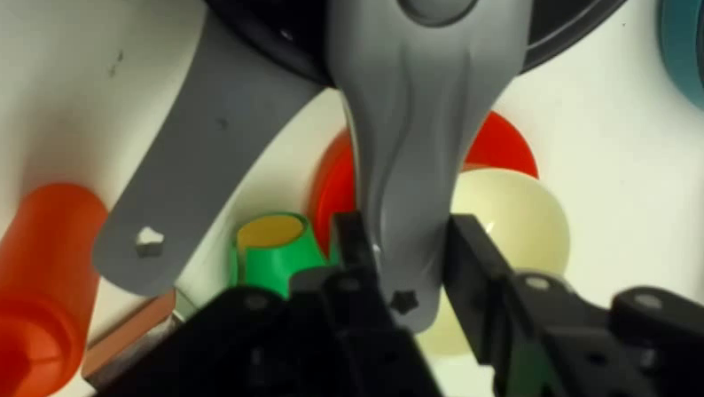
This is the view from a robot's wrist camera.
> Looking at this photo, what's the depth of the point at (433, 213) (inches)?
It's about 6.3 in away.
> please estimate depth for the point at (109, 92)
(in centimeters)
It's about 22.9 cm away.
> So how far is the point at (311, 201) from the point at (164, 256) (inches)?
approx 4.1 in
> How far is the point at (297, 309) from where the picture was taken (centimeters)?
Around 12.8 cm.
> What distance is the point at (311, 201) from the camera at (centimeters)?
That's 26.7 cm.
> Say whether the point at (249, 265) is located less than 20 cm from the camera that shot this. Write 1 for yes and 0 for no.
0
